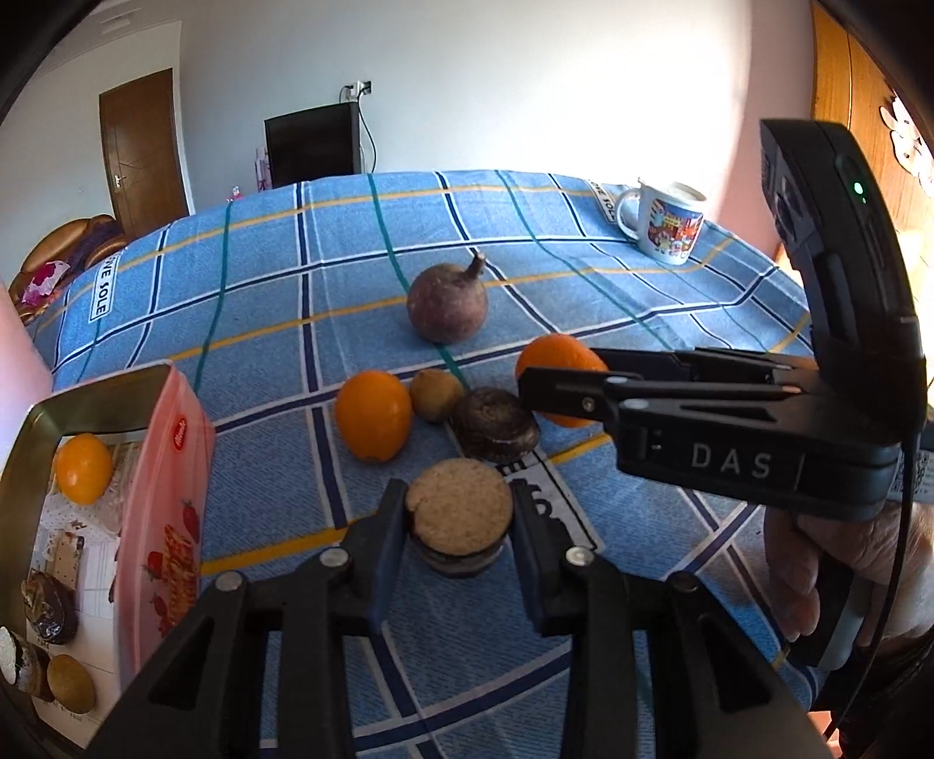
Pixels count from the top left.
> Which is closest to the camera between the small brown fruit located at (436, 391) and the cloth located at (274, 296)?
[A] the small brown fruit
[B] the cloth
[A]
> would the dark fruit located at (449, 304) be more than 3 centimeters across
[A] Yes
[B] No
[A]
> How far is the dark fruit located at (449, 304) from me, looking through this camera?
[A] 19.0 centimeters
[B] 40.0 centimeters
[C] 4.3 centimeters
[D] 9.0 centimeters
[A]
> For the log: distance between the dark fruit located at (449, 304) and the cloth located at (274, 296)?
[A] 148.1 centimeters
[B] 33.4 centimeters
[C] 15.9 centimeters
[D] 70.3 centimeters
[C]
